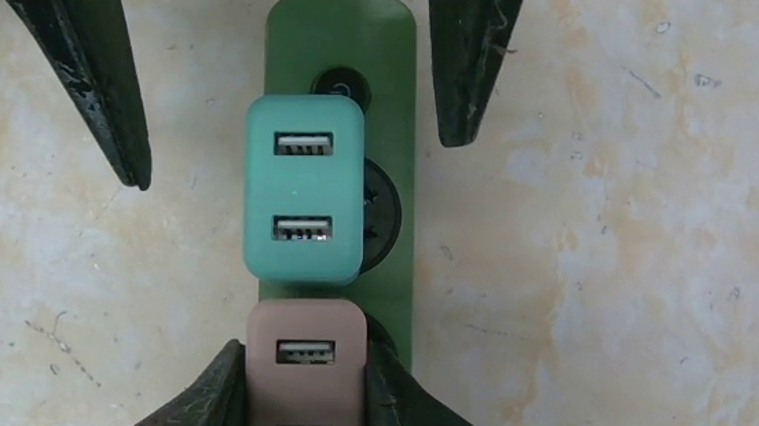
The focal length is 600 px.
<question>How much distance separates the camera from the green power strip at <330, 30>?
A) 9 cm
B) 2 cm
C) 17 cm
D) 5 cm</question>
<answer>C</answer>
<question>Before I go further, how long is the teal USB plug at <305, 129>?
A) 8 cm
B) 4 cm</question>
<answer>B</answer>
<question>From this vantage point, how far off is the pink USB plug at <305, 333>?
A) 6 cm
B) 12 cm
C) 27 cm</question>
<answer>B</answer>
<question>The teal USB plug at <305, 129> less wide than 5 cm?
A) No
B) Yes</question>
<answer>B</answer>
